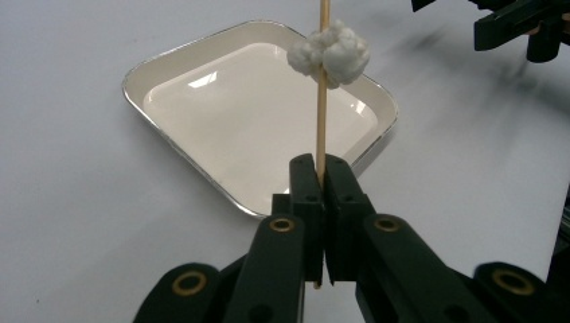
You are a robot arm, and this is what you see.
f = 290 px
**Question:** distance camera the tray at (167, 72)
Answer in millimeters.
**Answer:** Close to 210 millimeters.

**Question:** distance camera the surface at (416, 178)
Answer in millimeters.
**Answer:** Close to 202 millimeters.

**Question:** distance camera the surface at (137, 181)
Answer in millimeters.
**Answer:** Close to 165 millimeters.

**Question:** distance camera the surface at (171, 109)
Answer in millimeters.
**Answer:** Close to 198 millimeters.

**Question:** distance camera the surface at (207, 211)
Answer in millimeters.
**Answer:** Close to 161 millimeters.

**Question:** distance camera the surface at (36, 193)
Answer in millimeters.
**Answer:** Close to 151 millimeters.

